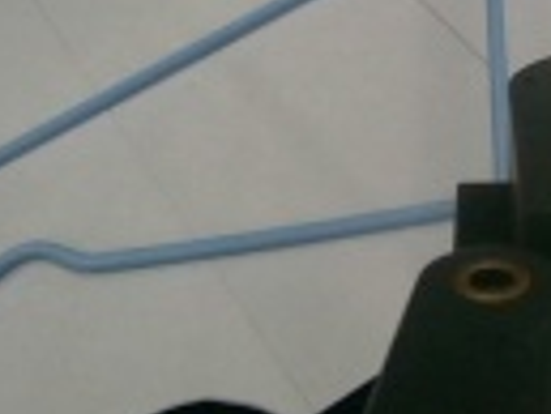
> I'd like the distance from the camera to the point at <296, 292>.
9.8 in
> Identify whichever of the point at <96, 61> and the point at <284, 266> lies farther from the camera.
the point at <96, 61>
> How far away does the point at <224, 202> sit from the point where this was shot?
10.5 in
